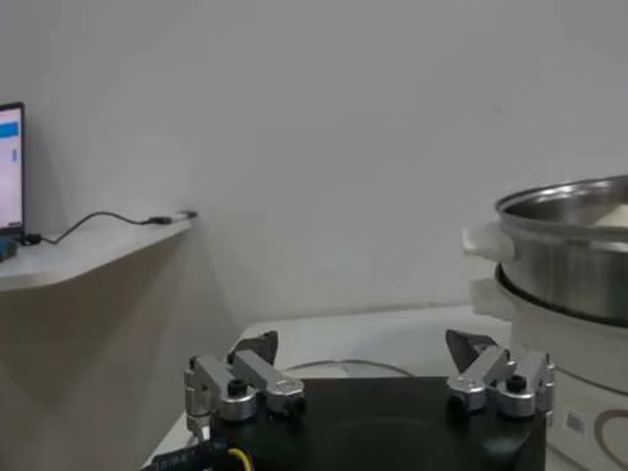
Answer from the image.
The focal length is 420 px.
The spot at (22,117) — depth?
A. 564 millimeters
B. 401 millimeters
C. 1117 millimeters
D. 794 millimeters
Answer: D
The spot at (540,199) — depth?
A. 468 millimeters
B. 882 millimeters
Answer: A
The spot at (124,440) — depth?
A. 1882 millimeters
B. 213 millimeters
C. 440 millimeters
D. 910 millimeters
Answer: D
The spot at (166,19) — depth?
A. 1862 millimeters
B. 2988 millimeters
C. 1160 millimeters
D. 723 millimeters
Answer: D
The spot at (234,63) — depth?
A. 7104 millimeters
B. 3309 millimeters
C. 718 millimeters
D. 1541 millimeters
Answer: C
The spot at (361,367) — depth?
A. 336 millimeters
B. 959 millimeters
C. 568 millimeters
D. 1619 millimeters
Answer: C
